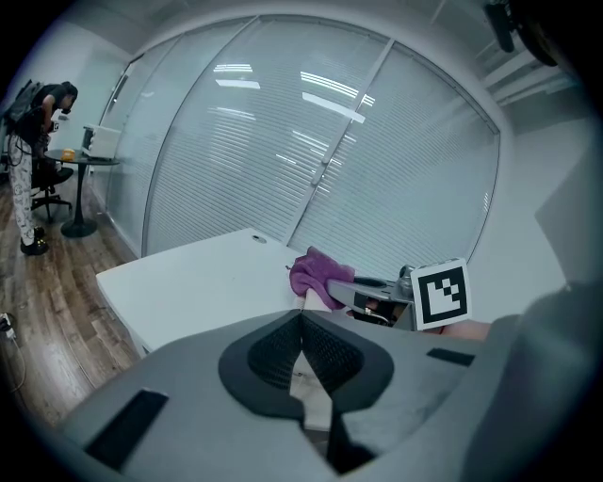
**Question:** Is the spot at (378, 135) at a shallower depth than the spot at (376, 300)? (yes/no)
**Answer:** No

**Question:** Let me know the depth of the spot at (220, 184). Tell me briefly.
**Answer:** About 66.6 cm from the camera.

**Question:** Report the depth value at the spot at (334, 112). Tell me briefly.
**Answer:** 54.8 cm from the camera.

